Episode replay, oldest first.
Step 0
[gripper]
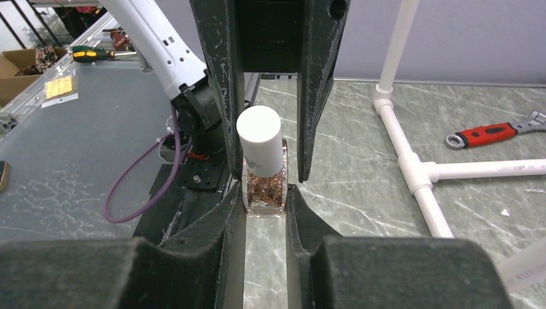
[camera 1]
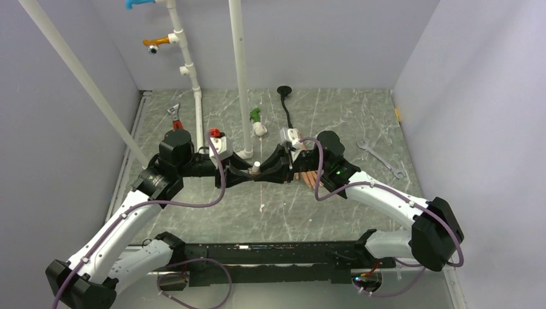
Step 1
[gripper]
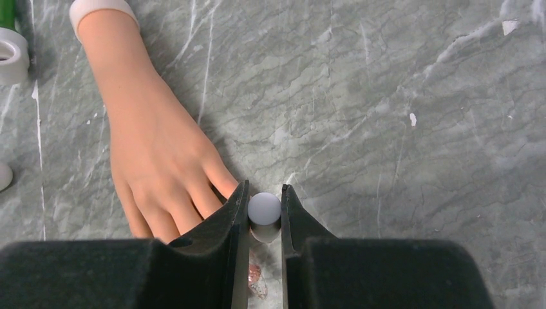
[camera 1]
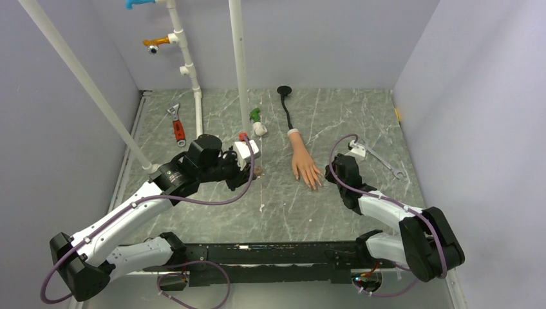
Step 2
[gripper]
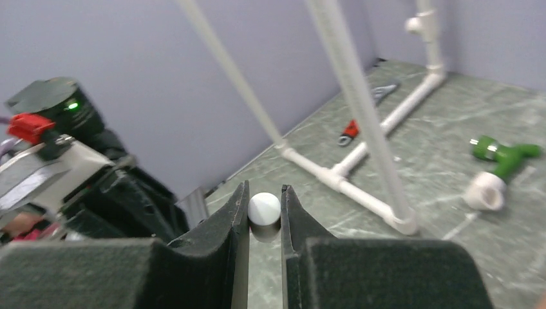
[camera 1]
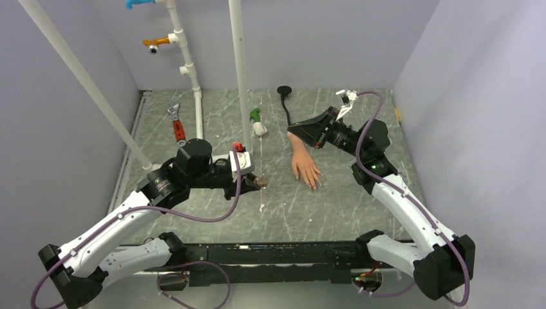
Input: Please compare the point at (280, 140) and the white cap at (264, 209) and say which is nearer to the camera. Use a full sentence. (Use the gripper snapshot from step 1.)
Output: Depth-wise, of the point at (280, 140) and the white cap at (264, 209), the nearer is the white cap at (264, 209).
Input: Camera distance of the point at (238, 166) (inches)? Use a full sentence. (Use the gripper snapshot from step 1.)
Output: The point at (238, 166) sits 8 in from the camera.
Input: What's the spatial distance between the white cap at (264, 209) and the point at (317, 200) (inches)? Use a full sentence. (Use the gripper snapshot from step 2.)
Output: The white cap at (264, 209) and the point at (317, 200) are 20 in apart.
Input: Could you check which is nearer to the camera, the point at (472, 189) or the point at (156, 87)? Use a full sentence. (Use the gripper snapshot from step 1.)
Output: Checking the point at (472, 189) against the point at (156, 87), the one with less depth is the point at (472, 189).
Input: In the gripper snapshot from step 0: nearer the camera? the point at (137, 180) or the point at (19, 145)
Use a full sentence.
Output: Of the point at (137, 180) and the point at (19, 145), the shallower in depth is the point at (137, 180).
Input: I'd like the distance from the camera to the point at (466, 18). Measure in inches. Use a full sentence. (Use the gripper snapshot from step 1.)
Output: The camera depth at the point at (466, 18) is 7 in.
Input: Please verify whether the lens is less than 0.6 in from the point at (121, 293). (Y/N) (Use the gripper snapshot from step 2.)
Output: N.
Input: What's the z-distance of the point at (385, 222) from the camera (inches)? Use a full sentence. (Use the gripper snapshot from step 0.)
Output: From where the picture was taken, the point at (385, 222) is about 17 in away.
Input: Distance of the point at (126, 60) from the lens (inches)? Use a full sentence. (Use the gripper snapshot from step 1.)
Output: Relative to the camera, the point at (126, 60) sits at a depth of 8 in.
